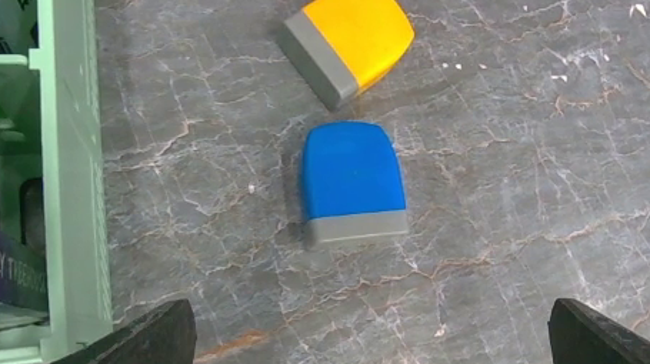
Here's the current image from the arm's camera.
**Question:** does the gripper's pointing line pass within 0.6 inches of the pale yellow highlighter @ <346, 37>
**Answer:** Nope.

**Question:** How far is the blue eraser @ <355, 204> from where the fingertips are? I need it in inches.
**Answer:** 4.5 inches.

**Question:** Robot, how far forward along the approach axis is the pale yellow highlighter @ <346, 37> from your fingertips? I need it in inches.
**Answer:** 6.3 inches.

